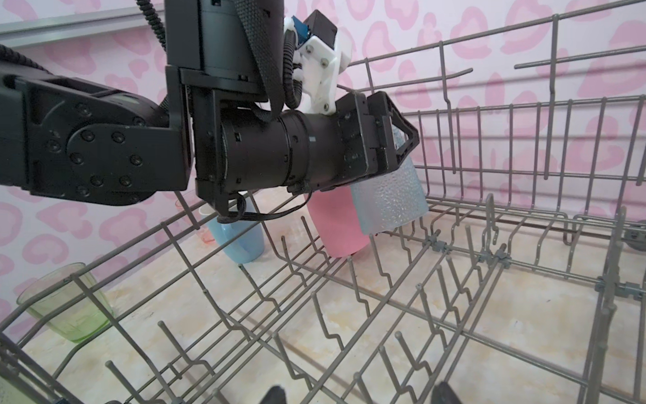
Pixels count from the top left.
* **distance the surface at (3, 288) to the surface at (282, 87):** 672 millimeters
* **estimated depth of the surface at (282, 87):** 217 millimeters
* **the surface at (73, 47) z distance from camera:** 621 millimeters
